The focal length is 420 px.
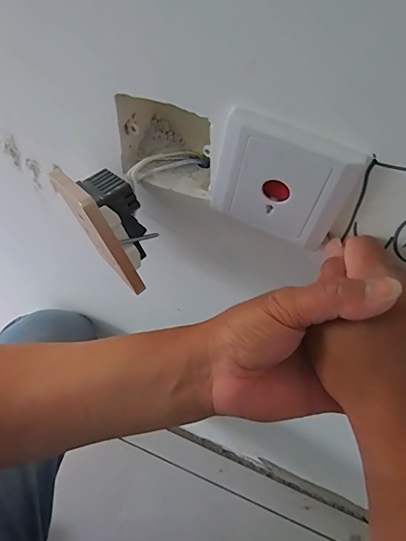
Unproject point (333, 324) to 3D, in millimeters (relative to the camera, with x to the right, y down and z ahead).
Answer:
(75, 31, 242)

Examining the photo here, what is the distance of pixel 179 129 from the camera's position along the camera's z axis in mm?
350

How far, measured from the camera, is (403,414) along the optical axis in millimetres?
222

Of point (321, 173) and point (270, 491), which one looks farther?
point (270, 491)

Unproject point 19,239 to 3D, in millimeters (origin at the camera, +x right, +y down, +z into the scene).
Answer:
(-613, -105, 1407)

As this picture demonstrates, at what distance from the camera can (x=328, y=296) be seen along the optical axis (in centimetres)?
23.0

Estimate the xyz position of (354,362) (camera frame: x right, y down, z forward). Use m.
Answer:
(0.085, 0.052, 0.237)

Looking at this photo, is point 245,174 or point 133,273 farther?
point 133,273

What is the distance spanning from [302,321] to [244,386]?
5.5 cm

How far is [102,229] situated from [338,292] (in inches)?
6.11

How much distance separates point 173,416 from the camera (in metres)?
0.27

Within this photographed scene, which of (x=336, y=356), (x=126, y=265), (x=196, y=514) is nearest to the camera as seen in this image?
(x=336, y=356)

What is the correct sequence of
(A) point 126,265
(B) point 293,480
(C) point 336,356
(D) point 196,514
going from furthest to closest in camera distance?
(D) point 196,514
(B) point 293,480
(A) point 126,265
(C) point 336,356

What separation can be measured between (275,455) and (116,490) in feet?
1.68

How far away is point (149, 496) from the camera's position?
1.07m

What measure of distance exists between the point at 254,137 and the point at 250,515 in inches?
39.47

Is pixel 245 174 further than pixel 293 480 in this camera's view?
No

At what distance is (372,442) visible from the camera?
233mm

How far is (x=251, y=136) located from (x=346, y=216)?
0.08 m

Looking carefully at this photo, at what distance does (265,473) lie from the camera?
0.81 meters

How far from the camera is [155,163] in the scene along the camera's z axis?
12.90 inches

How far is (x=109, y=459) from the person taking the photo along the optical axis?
1095 mm

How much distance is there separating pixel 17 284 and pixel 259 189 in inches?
52.85
